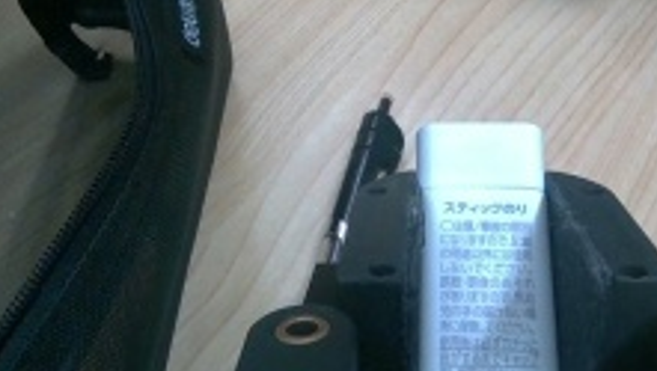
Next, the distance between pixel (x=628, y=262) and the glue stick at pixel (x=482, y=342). 0.024 m
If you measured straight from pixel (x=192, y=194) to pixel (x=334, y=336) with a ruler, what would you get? I'd say 0.091 m.
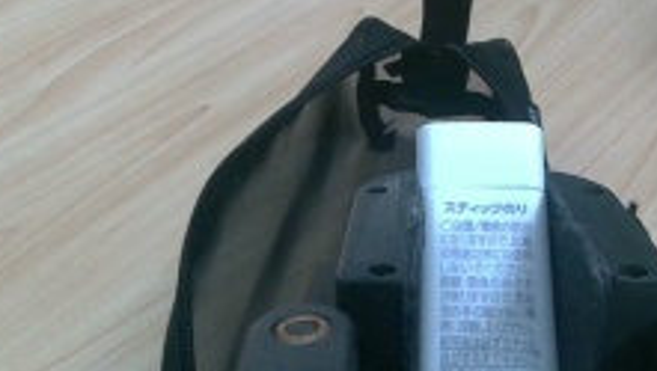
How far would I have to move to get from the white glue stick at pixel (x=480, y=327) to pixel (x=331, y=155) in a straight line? They're about 0.192 m apart.
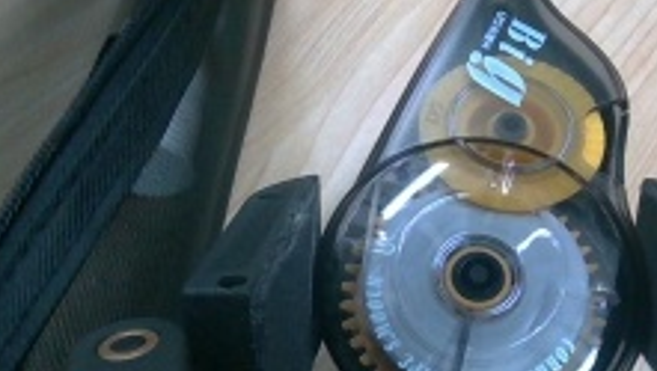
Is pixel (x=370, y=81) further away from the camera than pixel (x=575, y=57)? Yes
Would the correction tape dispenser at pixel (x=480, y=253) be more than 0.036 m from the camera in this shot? Yes
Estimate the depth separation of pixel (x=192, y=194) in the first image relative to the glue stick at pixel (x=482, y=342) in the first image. I'd say 0.068 m.
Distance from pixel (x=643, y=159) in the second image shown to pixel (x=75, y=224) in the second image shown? About 0.235 m, straight-line.
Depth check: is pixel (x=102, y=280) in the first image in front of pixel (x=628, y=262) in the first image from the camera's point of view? No
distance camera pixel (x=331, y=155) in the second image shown Depth: 0.277 m.
